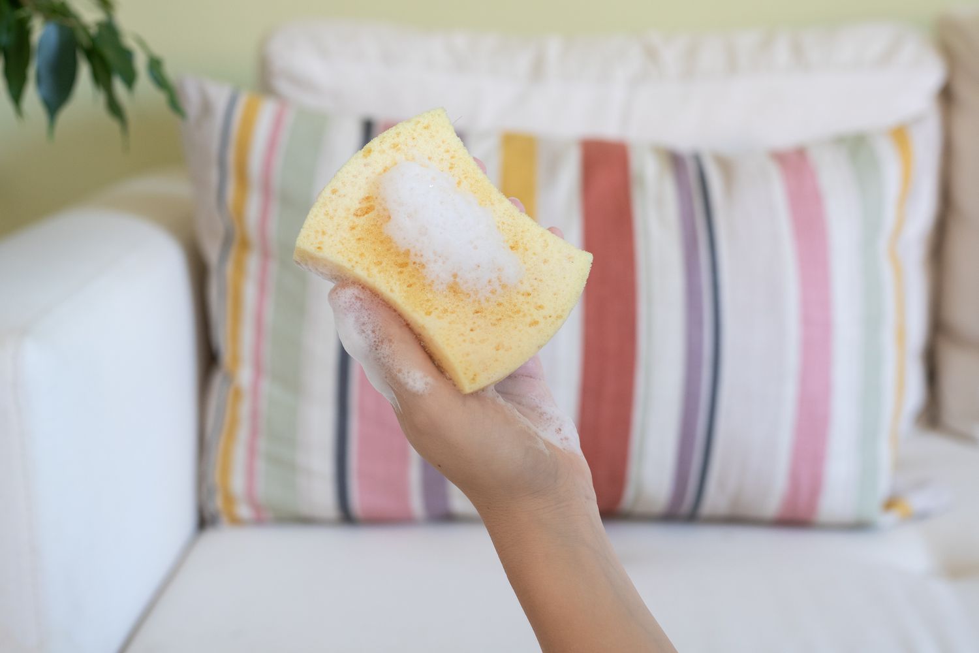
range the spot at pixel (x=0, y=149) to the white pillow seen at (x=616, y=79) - 0.594 metres.
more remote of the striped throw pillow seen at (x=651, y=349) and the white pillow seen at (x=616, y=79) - The white pillow.
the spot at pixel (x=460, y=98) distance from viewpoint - 1.055 metres.
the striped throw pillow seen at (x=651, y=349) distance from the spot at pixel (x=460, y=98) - 0.277 metres.
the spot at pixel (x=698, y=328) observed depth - 0.919 metres.
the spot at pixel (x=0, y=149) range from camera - 1.251 metres.
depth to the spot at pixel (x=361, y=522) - 0.938 metres.
